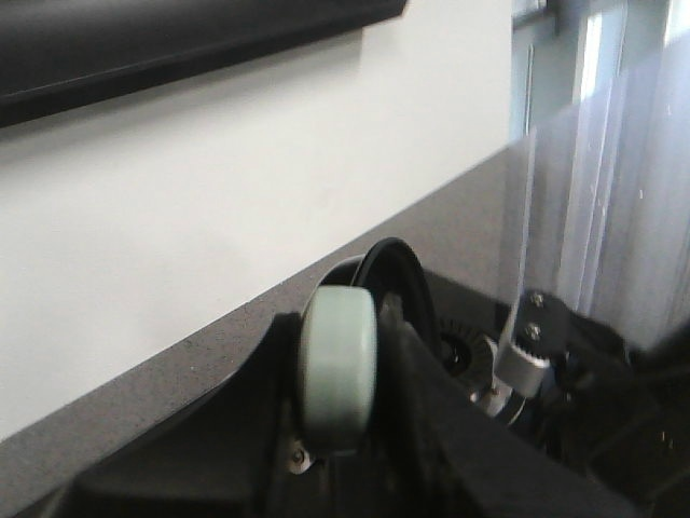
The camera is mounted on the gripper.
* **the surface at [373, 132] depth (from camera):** 776 mm
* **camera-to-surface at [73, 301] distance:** 524 mm
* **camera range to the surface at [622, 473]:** 277 mm
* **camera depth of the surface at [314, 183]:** 720 mm
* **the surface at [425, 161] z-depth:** 895 mm
